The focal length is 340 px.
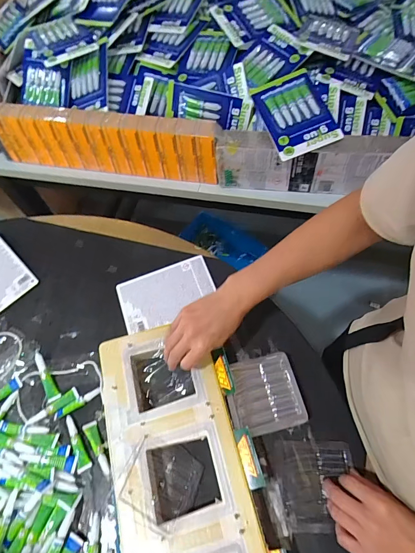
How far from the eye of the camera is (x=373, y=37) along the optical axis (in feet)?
2.33

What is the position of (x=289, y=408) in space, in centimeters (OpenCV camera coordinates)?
(11.7, 19.0, 49.3)

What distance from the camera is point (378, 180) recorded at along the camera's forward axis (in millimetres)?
342

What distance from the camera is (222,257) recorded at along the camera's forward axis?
5.163 ft

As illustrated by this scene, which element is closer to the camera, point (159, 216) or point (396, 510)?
point (396, 510)

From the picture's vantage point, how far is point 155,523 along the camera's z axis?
0.42 meters

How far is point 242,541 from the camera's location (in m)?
0.41

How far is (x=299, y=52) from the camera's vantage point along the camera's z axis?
66.2 centimetres

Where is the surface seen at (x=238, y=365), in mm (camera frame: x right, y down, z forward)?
(48, 135, 523)

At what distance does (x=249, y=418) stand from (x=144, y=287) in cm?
28.8

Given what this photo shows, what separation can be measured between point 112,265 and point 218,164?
0.930 ft

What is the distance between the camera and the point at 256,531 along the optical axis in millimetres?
415

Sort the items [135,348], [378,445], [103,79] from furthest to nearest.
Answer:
[103,79], [135,348], [378,445]

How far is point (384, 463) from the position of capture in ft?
1.37

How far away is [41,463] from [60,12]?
944mm

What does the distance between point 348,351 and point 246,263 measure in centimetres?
105.4

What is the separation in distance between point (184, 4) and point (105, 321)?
713 mm

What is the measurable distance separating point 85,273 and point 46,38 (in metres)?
0.51

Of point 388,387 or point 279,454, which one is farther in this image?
point 279,454

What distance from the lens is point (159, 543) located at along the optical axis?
0.41m

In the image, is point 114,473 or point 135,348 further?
point 135,348

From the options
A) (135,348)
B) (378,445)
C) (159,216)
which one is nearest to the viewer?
(378,445)

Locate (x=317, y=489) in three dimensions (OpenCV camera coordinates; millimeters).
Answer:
(147, 284, 456)
